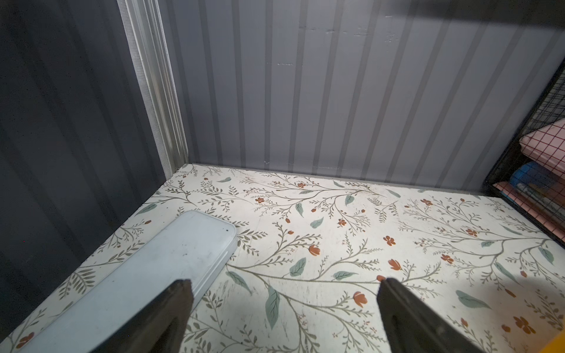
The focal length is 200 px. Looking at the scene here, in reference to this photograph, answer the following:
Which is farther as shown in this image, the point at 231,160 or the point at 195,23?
the point at 231,160

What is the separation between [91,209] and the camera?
290 mm

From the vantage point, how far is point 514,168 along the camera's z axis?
1.297ft

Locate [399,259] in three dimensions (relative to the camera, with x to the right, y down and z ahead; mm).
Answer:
(159, 104, 267)

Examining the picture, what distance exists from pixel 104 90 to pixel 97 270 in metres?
0.238

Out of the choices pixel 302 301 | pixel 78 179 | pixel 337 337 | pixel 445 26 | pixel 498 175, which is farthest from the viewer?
pixel 498 175

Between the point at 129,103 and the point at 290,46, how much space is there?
294mm

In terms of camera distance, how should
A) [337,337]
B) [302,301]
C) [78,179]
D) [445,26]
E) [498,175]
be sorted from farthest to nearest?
1. [498,175]
2. [445,26]
3. [78,179]
4. [302,301]
5. [337,337]

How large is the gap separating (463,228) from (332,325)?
280 mm

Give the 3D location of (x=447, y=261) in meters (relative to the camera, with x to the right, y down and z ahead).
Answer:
(0.225, 0.108, 0.268)

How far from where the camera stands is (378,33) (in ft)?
1.059

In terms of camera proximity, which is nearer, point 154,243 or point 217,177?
point 154,243

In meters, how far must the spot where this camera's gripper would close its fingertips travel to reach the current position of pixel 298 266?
0.166

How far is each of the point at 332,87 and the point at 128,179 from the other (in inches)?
15.83

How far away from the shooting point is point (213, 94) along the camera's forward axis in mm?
402

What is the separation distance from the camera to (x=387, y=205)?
1.164 feet

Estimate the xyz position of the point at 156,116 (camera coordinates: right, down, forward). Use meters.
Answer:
(-0.253, -0.114, 0.399)

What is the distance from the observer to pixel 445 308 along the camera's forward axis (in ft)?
0.719

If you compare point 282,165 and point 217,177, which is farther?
point 282,165

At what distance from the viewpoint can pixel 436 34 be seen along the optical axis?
316mm

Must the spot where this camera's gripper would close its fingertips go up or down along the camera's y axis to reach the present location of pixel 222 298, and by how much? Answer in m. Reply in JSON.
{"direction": "down", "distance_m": 0.073}

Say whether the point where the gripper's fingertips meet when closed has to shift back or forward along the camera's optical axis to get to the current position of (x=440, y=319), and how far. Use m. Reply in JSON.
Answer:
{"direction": "back", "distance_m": 0.027}

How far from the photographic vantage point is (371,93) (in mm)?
368

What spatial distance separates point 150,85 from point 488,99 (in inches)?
24.36

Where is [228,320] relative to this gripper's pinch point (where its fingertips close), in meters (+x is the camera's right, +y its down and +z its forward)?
(-0.054, 0.084, 0.103)

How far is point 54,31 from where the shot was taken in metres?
0.231

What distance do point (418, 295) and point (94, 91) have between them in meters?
0.492
